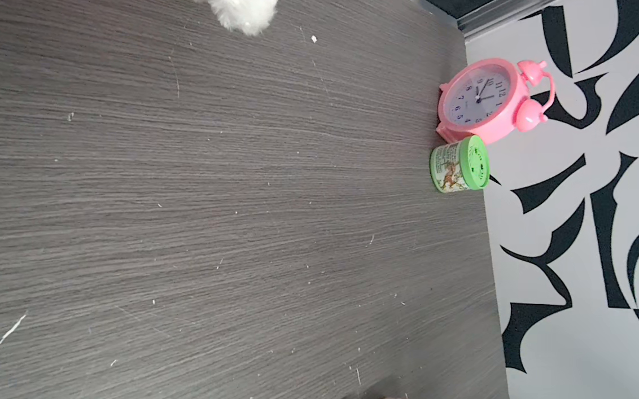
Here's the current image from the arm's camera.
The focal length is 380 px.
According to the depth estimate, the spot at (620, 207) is 64.8cm from the camera.
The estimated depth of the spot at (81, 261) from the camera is 21.0cm.
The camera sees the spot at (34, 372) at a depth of 18.2cm.
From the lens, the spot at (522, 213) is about 72.9cm away.
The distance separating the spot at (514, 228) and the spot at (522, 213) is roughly 2.7cm.
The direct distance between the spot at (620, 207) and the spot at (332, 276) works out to 50.7cm.
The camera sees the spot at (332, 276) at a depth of 38.2cm.
